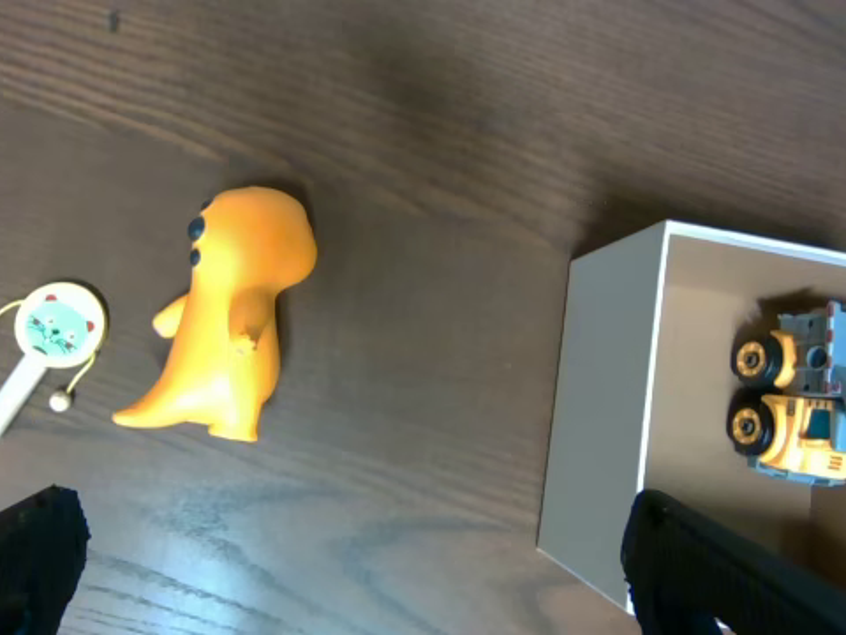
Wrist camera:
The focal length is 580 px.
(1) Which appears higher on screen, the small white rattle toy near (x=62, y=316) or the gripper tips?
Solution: the small white rattle toy near (x=62, y=316)
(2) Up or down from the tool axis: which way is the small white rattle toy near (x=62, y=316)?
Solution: down
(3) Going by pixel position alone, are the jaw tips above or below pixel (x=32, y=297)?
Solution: below
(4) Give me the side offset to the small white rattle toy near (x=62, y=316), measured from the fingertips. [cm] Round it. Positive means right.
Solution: -17
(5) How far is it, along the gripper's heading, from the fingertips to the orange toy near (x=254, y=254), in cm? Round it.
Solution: 21
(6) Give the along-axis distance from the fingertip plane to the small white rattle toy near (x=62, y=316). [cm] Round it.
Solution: 23
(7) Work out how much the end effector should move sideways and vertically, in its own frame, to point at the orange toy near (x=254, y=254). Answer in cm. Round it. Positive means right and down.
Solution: -5, 3
